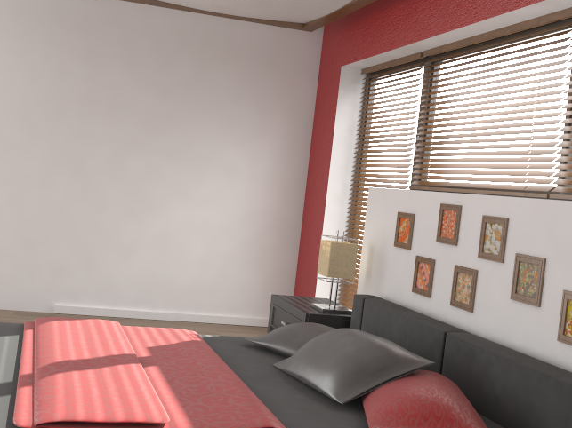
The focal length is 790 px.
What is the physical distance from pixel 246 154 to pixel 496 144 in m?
2.47

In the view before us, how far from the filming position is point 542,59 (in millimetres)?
3881

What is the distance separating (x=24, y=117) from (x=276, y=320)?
244 centimetres

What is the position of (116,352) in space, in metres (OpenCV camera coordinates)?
(-0.72, 0.58, 3.30)

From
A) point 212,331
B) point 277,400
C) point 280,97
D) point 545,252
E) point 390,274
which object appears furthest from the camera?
point 280,97

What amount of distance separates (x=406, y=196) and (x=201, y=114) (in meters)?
2.25

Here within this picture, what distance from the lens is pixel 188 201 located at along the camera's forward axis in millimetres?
6189

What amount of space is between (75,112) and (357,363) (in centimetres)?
359

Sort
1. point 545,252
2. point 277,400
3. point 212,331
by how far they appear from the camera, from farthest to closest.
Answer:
point 212,331, point 545,252, point 277,400

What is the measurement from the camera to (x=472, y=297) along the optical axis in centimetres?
373

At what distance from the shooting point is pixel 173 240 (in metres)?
6.17

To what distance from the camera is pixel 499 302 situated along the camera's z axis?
3.54 m

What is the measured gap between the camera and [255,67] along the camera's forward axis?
6288mm

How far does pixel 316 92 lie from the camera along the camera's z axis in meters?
6.45

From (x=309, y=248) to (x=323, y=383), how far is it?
3.12 metres

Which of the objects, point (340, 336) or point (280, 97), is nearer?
point (340, 336)

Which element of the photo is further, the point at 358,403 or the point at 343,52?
the point at 343,52

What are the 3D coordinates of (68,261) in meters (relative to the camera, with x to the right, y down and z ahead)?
(-1.66, 0.36, 5.94)

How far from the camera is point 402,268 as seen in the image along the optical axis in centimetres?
447

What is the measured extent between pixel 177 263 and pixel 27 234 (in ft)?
3.83

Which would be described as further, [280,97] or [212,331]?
[280,97]

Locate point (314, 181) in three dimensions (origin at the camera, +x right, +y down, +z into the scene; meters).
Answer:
(0.22, -0.26, 6.30)

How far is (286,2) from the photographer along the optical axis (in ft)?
16.7
